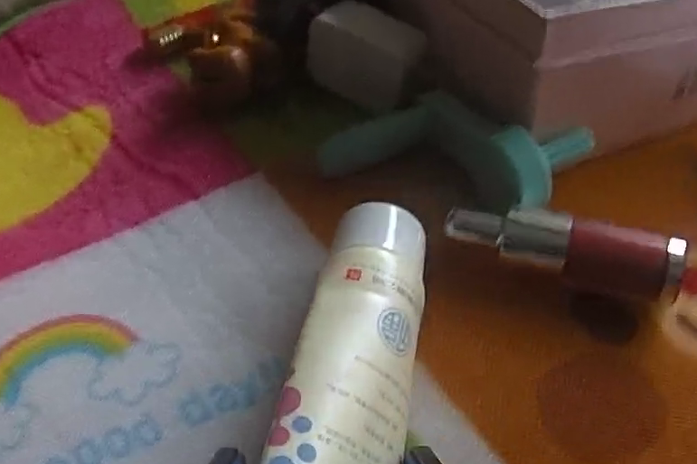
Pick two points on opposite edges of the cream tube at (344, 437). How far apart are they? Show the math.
Real size ≈ 2.9 cm
Endpoints: (274, 416), (403, 455)
Apparent size = √((403 − 274)² + (455 − 416)²) = 135 px
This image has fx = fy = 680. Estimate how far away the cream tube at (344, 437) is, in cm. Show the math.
Distance = focal length × real size ÷ apparent size = 680 × 2.9 ÷ 135 = 14.6 cm
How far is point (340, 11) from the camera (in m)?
0.248
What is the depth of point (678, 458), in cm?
16.2
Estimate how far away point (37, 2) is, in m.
0.357
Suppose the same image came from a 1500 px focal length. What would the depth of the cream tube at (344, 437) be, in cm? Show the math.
Distance = focal length × real size ÷ apparent size = 1500 × 2.9 ÷ 135 = 32.2 cm
